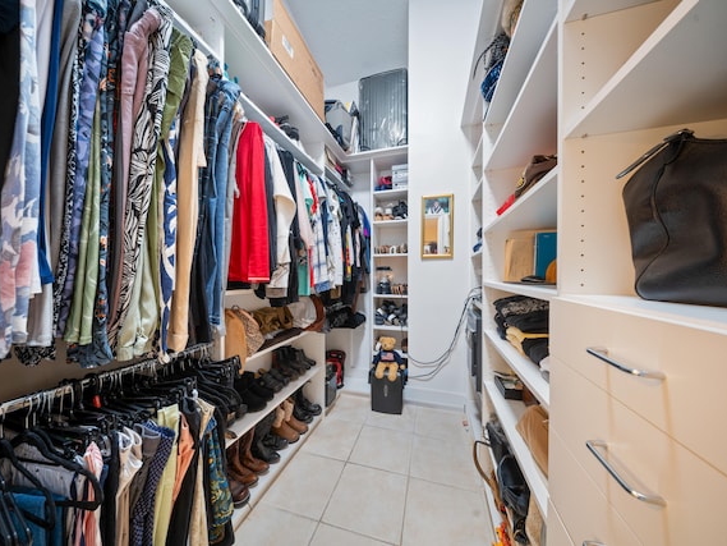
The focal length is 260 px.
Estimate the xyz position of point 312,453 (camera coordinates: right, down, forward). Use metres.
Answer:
(-0.31, 1.09, 1.56)

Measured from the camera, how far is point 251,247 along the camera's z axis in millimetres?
959

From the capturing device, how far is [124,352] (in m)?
0.58

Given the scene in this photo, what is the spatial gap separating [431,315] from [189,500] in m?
1.75

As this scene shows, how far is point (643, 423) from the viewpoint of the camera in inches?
14.3

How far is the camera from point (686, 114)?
19.8 inches

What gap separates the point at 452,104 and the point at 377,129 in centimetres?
66

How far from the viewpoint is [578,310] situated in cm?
53

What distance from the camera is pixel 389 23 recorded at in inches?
83.0

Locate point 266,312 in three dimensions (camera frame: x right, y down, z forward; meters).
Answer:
(-0.61, 0.25, 1.61)

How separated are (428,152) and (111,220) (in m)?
2.06

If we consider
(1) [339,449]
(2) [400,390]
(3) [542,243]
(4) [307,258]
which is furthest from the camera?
(2) [400,390]

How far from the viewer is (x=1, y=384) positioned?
2.17ft

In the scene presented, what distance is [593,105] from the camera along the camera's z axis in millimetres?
504

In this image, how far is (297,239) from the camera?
4.03ft

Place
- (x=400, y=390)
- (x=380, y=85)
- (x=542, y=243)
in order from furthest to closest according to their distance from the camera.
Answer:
(x=380, y=85)
(x=400, y=390)
(x=542, y=243)

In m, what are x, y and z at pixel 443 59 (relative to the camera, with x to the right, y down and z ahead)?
(0.63, -1.67, 2.03)

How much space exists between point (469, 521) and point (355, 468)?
0.59m

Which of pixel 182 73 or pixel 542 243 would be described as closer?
pixel 182 73

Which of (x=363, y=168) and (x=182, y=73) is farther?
(x=363, y=168)

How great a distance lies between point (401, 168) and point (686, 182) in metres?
2.07

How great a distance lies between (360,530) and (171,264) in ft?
4.28
